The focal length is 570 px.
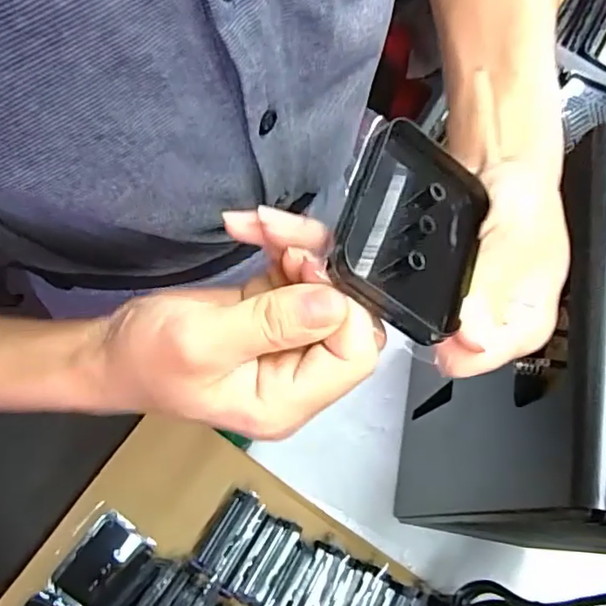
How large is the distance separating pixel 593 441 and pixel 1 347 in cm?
27.5

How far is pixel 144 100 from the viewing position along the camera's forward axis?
0.704ft

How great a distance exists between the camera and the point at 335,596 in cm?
47.5

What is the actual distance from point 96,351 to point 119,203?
0.209ft

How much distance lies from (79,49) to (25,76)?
1.9cm

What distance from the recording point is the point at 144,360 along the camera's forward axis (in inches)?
8.70

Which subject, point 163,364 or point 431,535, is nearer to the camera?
point 163,364

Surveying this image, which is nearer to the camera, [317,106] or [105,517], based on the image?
[317,106]

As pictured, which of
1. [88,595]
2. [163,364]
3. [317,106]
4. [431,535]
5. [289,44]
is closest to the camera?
[163,364]

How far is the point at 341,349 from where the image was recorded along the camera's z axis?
0.216m

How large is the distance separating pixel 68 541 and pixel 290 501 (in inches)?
8.62

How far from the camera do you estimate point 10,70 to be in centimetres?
18.0

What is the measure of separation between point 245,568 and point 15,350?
1.054ft

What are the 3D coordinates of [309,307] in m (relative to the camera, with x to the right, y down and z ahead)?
(0.001, 0.004, 0.215)

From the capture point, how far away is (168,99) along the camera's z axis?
0.730 feet

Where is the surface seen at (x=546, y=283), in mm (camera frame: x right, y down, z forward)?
(105, -5, 261)

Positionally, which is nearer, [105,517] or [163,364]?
[163,364]

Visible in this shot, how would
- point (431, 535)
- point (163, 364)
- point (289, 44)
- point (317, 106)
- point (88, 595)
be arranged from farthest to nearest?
point (431, 535) → point (88, 595) → point (317, 106) → point (289, 44) → point (163, 364)

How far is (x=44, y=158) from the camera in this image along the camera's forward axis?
20.4 cm

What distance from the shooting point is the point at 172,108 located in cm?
22.6

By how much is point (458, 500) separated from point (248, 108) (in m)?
0.388

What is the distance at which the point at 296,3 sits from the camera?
0.233 meters

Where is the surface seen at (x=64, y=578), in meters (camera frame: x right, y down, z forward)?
(-0.221, 0.255, 0.473)
